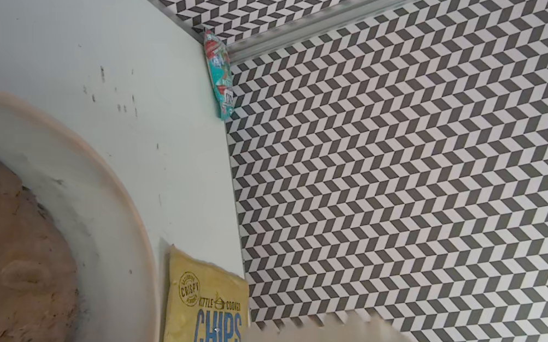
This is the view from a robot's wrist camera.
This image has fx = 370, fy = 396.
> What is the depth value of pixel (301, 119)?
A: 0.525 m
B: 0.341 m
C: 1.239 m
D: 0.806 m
D
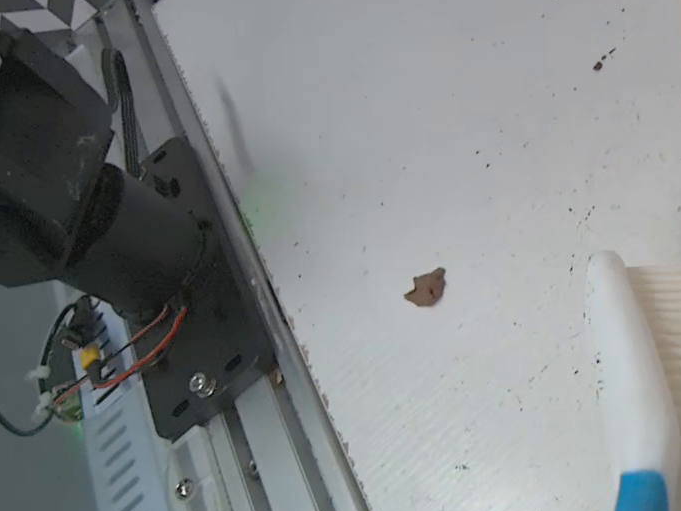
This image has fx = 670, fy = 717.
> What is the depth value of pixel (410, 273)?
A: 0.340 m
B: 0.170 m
A
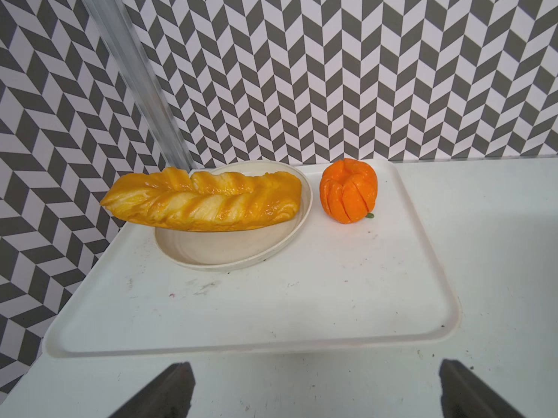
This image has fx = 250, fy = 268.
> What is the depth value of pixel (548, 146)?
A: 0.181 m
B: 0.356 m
B
